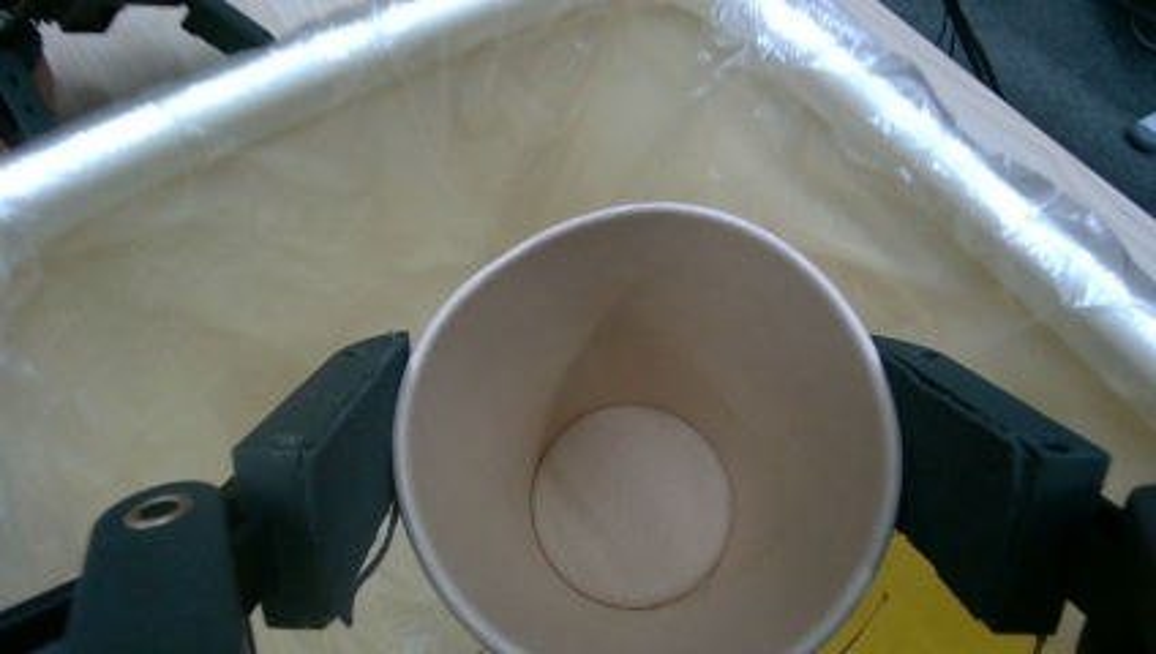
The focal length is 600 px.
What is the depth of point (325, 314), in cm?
15.6
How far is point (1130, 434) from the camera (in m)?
0.092
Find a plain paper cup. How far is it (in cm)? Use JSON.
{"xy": [647, 437], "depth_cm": 15.1}
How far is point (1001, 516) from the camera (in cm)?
6.5
